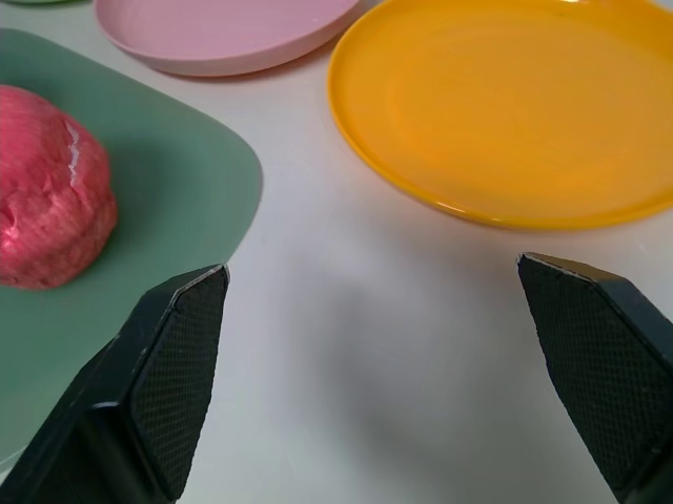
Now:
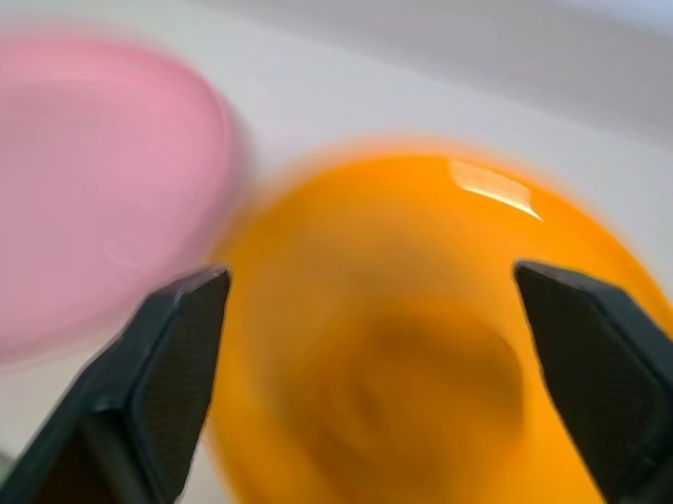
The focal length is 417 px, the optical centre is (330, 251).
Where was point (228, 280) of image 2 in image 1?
on the gripper
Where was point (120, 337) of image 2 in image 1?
on the gripper
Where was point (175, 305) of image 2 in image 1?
on the gripper
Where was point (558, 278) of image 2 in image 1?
on the gripper
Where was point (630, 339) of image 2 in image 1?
on the gripper
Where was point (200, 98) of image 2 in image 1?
out of view
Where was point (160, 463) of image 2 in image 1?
on the gripper
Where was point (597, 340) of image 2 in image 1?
on the gripper
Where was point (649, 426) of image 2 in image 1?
on the gripper
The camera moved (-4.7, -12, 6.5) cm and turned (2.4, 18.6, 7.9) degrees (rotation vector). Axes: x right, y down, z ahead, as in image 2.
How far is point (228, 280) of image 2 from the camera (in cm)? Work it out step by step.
Same point in image 1: it moves with the camera, so can't triangulate
Estimated depth ≈ 9.9 cm
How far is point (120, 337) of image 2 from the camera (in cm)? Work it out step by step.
Same point in image 1: it moves with the camera, so can't triangulate
Estimated depth ≈ 6.5 cm
